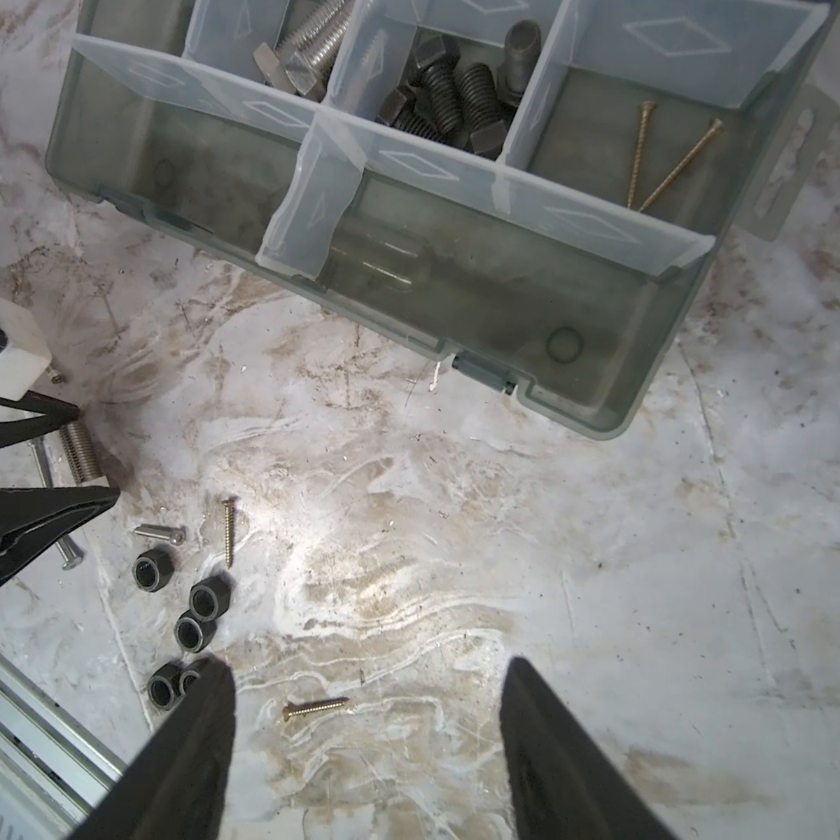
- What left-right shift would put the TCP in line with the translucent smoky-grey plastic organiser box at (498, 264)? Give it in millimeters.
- right by 63 mm
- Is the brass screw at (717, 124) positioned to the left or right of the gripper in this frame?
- right
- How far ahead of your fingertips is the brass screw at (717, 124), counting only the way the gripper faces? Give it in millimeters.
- 152 mm
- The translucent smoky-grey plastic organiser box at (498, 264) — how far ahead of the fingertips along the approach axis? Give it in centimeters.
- 16 cm
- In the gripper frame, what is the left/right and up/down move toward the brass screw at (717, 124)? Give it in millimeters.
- right by 140 mm and up by 101 mm
